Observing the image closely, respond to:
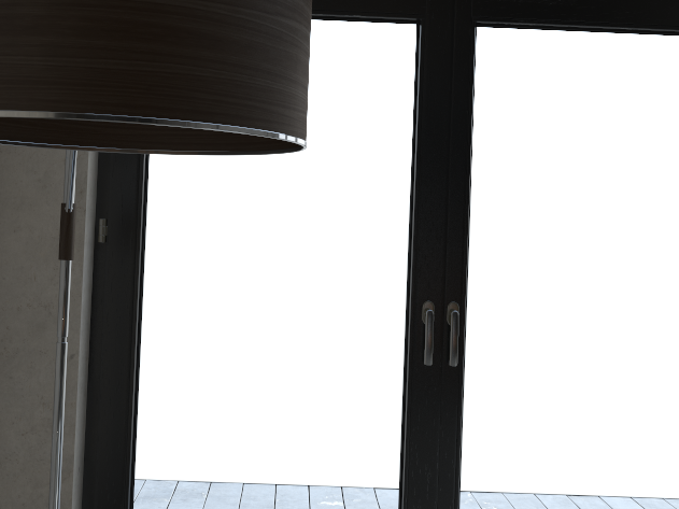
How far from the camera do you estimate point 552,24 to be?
312cm

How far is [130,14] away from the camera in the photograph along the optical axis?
102 centimetres

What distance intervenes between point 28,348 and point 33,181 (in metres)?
0.52

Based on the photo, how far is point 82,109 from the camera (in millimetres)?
1016

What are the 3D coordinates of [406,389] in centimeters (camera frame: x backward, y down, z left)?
(-316, 44, -22)

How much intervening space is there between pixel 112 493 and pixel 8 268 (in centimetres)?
80

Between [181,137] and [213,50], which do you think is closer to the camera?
[213,50]

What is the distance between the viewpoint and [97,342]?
3.10 metres

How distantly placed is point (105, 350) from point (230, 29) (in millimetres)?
2173

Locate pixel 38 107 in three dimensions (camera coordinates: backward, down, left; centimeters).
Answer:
(-101, -16, 33)

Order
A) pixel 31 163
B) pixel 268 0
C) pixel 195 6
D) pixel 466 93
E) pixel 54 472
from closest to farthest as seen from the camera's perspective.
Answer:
pixel 195 6, pixel 268 0, pixel 54 472, pixel 31 163, pixel 466 93

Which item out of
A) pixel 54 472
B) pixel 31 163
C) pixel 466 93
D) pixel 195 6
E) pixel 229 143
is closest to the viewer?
pixel 195 6

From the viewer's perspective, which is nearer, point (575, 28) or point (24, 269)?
point (24, 269)

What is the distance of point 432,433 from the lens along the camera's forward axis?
3.15 meters

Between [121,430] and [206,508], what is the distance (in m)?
2.22

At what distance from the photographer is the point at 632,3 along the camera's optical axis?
3.13 m

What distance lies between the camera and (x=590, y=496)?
578 centimetres

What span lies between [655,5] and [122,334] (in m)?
2.06

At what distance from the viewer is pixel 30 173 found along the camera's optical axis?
2924 millimetres

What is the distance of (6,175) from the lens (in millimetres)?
2920

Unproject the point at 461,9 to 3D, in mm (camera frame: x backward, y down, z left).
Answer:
(-3102, -808, -400)

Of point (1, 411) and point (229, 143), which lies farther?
point (1, 411)

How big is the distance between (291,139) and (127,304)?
201cm
